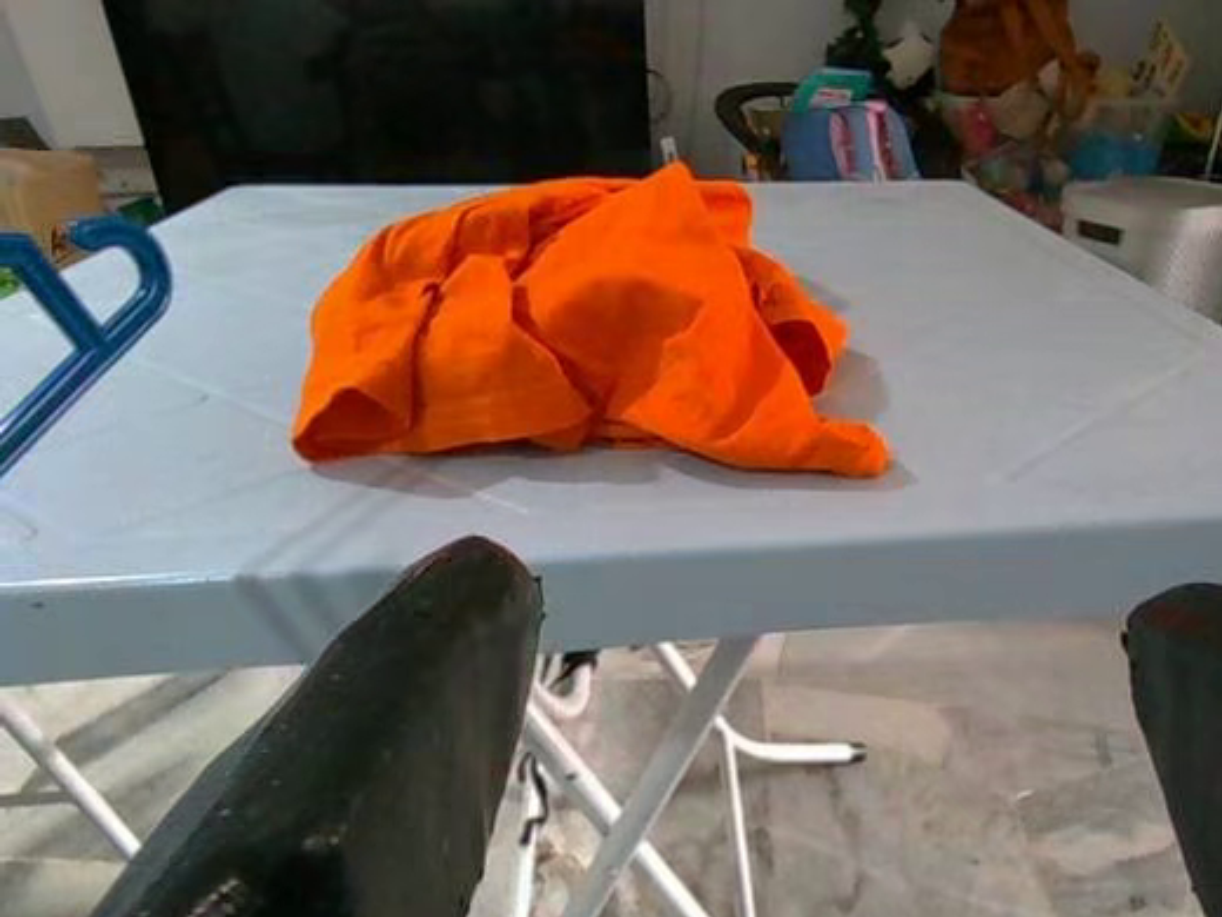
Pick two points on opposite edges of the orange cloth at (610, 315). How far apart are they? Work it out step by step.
Physical span ~ 24.1 cm
Opposite edges: (317, 307), (843, 323)
Span in pixels = sqrt((843 - 317)**2 + (323 - 307)**2) = 526 px
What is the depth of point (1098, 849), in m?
1.157
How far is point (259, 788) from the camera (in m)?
0.061
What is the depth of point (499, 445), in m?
0.417
